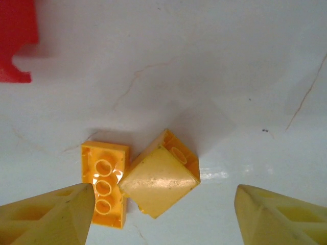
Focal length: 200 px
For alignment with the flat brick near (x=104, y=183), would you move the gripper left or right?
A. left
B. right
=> A
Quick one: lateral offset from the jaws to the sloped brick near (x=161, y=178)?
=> left by 0.2 centimetres
